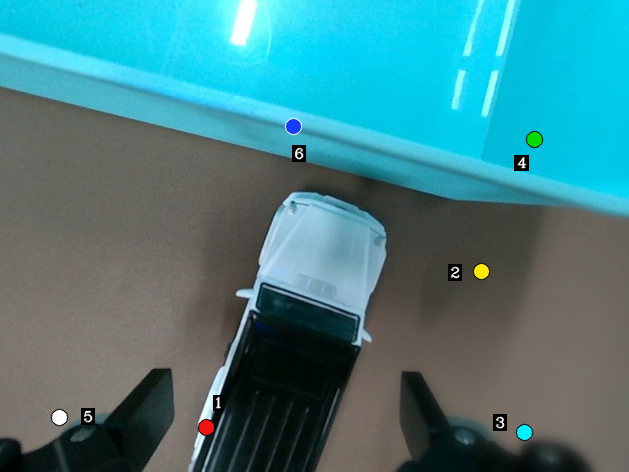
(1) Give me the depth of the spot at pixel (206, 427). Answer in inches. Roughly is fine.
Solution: 6
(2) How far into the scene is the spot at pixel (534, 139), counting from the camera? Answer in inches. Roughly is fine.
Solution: 6
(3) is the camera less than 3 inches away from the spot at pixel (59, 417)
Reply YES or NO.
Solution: NO
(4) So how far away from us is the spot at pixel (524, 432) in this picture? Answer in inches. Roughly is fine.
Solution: 8
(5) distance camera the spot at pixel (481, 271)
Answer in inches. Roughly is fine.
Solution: 8
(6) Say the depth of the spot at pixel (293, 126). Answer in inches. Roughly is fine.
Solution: 3
